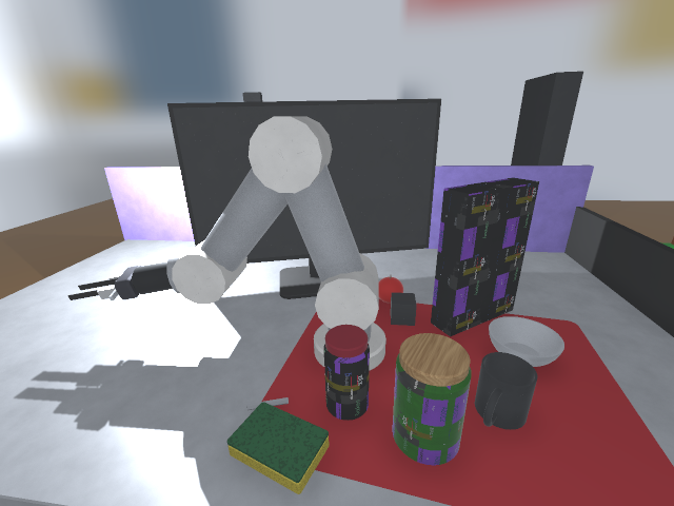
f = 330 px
Measured from the camera, the block located at [402, 309] is 68.6 centimeters away.
The distance between the camera and pixel [106, 367] comes out to 60.1 centimeters.
The 3D distance between the block located at [402, 309] and pixel [436, 118] comes to 45.8 centimeters.
Relative to pixel [348, 246], pixel [352, 122] is further back by 23.5 centimeters.
Measured in 3D, the distance from the jar located at [347, 371] to pixel [348, 246] is 18.8 centimeters.
The real-world distance between the mug located at [506, 394] and pixel [352, 122] is approximately 61.2 centimeters.
In camera coordinates, the mug located at [506, 394] has a depth of 44.4 centimeters.
